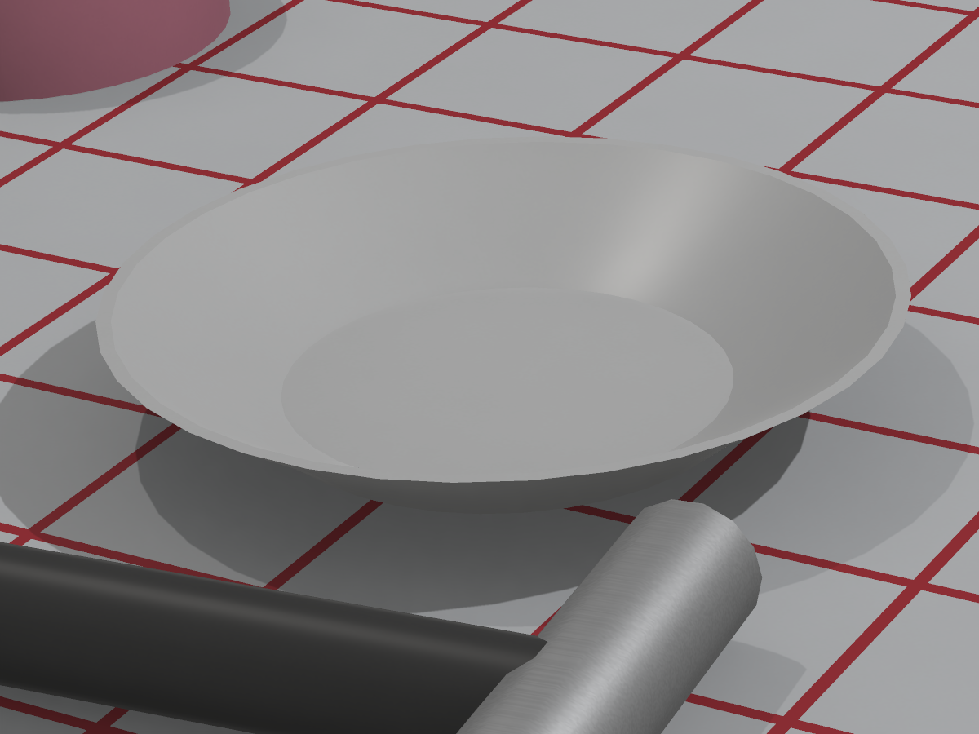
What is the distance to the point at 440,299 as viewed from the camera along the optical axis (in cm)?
84.9

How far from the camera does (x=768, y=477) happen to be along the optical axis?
30.66 inches

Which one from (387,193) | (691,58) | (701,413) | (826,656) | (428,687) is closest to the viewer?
(428,687)

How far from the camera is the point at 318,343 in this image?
833 mm

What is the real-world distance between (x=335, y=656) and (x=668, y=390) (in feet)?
0.482

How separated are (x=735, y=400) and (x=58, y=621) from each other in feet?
0.532

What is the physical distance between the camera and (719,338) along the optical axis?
2.708 feet

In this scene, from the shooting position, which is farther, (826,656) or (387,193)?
(387,193)

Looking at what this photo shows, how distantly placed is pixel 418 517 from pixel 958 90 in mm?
237

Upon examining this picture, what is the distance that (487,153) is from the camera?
87.2 centimetres

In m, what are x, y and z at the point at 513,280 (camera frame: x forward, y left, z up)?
(0.854, -0.005, 0.018)

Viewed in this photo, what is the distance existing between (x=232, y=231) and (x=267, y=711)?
0.601ft

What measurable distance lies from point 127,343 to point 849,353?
0.141 m

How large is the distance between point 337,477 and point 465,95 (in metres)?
0.231

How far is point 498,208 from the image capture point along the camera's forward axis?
0.865 meters

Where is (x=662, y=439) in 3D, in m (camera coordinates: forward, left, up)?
(0.787, -0.034, -0.014)

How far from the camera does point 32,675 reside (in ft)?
2.313

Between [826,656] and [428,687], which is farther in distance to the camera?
[826,656]

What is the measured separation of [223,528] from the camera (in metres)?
0.770

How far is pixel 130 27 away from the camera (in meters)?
0.975

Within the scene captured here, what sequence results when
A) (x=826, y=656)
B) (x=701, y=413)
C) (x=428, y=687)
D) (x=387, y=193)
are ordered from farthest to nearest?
(x=387, y=193), (x=701, y=413), (x=826, y=656), (x=428, y=687)

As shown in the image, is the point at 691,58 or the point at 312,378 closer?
the point at 312,378

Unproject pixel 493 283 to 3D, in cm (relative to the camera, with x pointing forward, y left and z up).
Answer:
(85.4, -0.1, 1.8)
